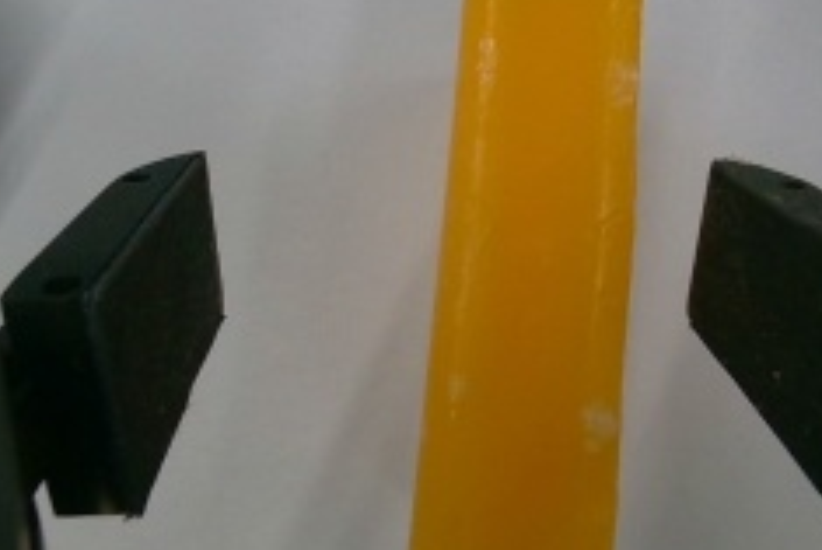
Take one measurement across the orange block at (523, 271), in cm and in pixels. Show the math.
Physical span ~ 2.8 cm
Edges: (437, 265), (626, 280)
Span in pixels = sqrt((626 - 437)**2 + (280 - 265)**2) = 190 px
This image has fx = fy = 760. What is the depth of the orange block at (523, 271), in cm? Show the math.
Depth = focal length * physical span / span in pixels = 760 * 2.8 / 190 = 11.2 cm
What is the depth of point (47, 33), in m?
0.20
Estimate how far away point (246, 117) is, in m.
0.19
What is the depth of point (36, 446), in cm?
7.7
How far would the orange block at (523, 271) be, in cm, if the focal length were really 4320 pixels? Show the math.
Depth = focal length * physical span / span in pixels = 4320 * 2.8 / 190 = 63.7 cm
